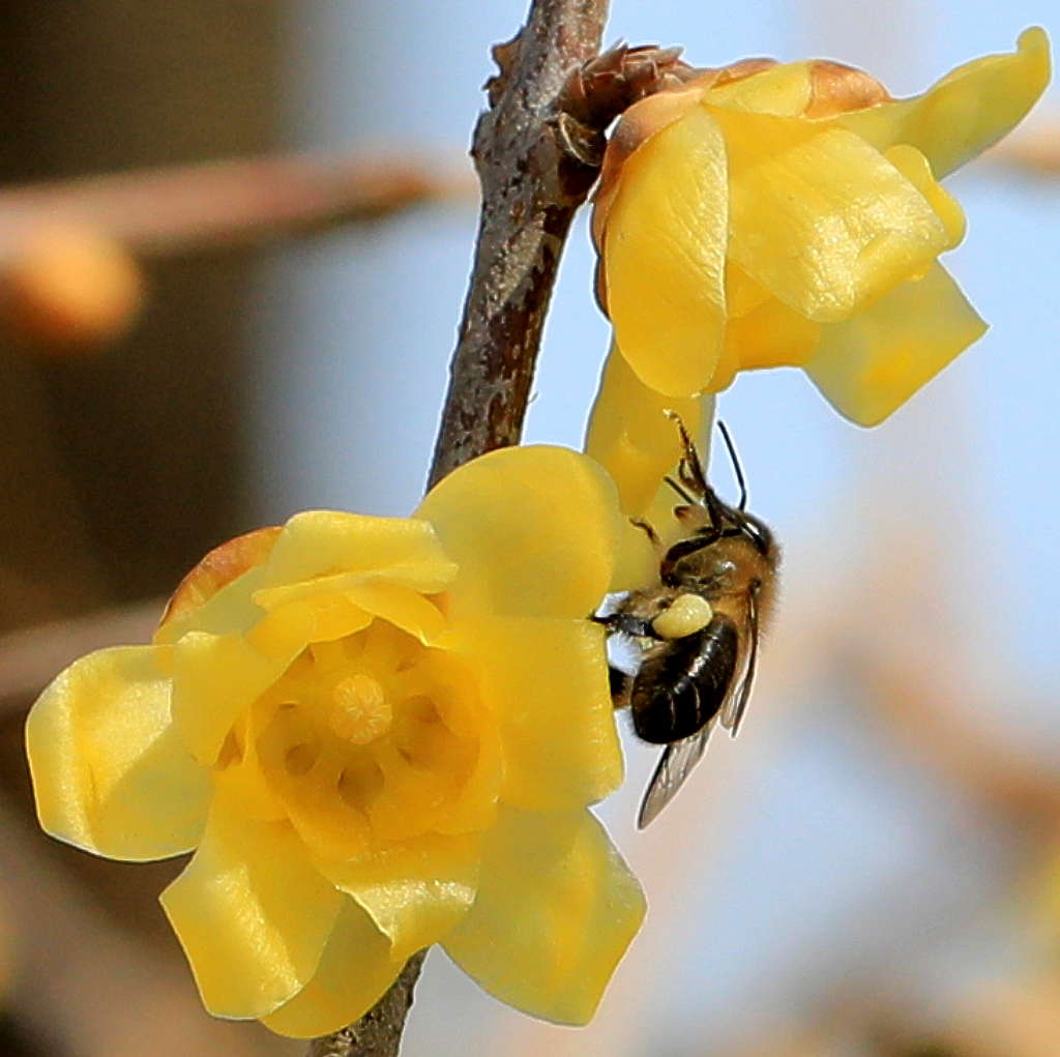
**How far away from the viewer does the flower petal at (671, 256) sit?
A) 100 mm
B) 203 mm
C) 49 mm**
A

**Length of the straight line joining the flower petal at (671, 256) and the bee at (696, 625)?**
18 mm

**Measure how far the tree branch at (531, 208) and point (337, 577) are from each other.**
16 mm

